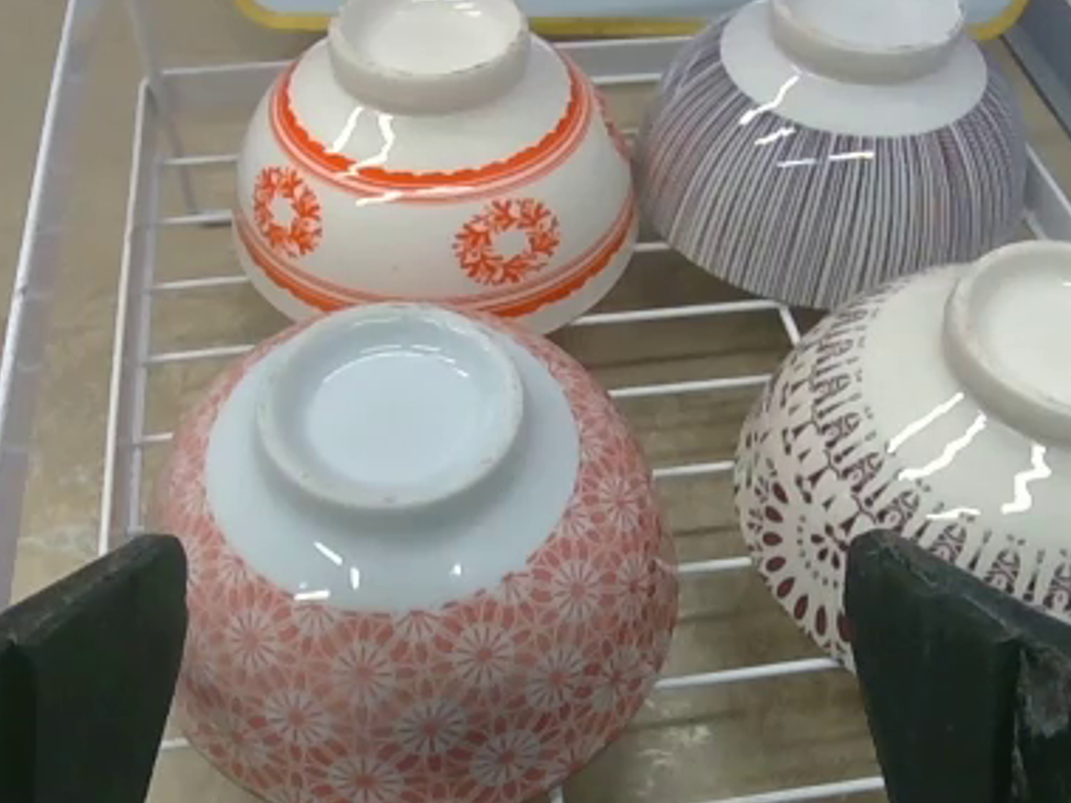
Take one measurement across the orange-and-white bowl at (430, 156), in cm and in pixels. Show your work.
Actual span ≈ 9.7 cm
Opposite edges: (248, 139), (626, 160)
Span in pixels = √((626 − 248)² + (160 − 139)²) = 379 px
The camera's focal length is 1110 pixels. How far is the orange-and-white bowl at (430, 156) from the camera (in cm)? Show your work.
Depth = focal length × actual span ÷ span in pixels = 1110 × 9.7 ÷ 379 = 28.4 cm
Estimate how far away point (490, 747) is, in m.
0.198
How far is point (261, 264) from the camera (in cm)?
28.6
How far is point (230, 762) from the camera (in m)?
0.209
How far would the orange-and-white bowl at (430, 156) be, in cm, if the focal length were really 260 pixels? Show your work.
Depth = focal length × actual span ÷ span in pixels = 260 × 9.7 ÷ 379 = 6.7 cm
